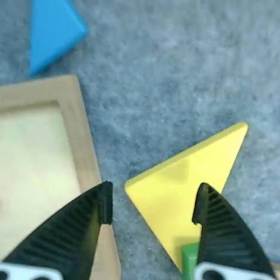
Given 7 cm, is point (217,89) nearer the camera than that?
no
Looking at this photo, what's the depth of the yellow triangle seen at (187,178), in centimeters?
Maybe 13.4 cm.
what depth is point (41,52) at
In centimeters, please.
Estimated at 11.6 cm.
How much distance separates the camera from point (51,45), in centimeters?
I'd estimate 11.4 cm.
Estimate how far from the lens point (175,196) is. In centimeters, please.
The depth is 13.7 cm.
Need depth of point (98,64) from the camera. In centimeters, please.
12.6 cm from the camera.
